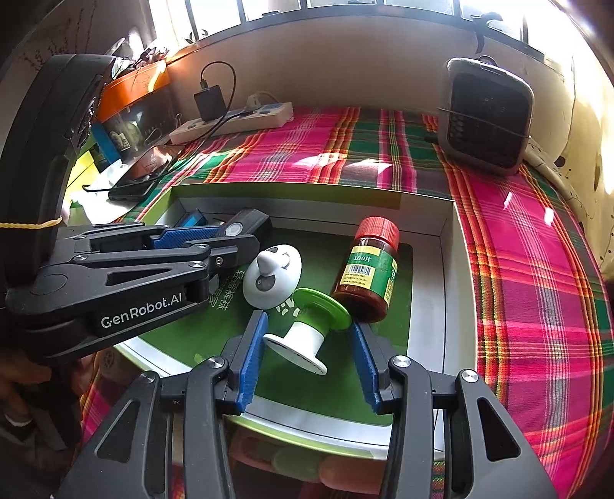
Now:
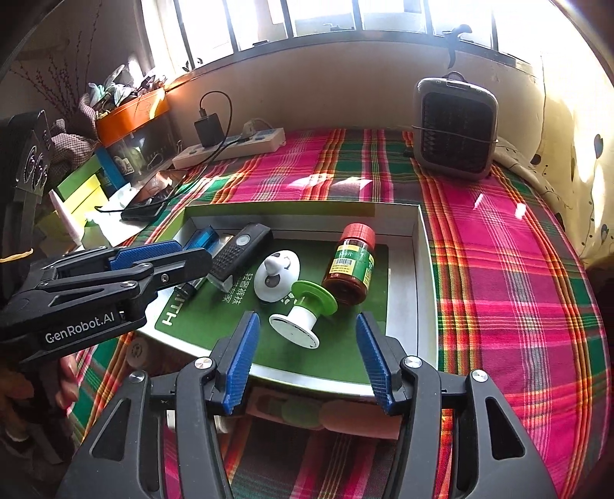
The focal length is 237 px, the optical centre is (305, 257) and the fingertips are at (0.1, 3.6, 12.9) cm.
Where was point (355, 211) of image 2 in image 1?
[373, 200]
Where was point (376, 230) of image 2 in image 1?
[400, 226]
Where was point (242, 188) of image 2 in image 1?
[240, 165]
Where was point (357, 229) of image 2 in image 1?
[377, 225]
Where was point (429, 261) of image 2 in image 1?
[468, 271]
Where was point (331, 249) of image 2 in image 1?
[342, 247]
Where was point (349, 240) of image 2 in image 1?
[368, 239]
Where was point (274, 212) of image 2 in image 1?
[275, 196]
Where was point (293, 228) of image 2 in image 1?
[296, 216]
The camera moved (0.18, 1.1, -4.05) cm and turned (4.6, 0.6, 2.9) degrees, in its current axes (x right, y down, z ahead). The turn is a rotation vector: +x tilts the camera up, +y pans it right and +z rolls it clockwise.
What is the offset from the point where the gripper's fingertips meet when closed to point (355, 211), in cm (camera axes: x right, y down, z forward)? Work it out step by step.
Same point in image 1: (373, 200)
Lens distortion: too large to triangulate
Depth ≈ 19.5 cm
Right of the camera ≈ 4.3 cm
Down from the camera ≈ -3.9 cm
Offset = (right, down, depth) - fingertips = (4.3, -3.9, 19.5) - (0.1, 3.6, 12.9) = (4.2, -7.5, 6.6) cm
Between the fingers? no
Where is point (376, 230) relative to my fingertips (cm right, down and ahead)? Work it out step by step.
Same point in image 1: (400, 226)
Lens distortion: too large to triangulate
Depth ≈ 20.3 cm
Right of the camera ≈ 6.3 cm
Down from the camera ≈ -2.5 cm
Offset = (right, down, depth) - fingertips = (6.3, -2.5, 20.3) - (0.1, 3.6, 12.9) = (6.2, -6.1, 7.4) cm
Between the fingers? no
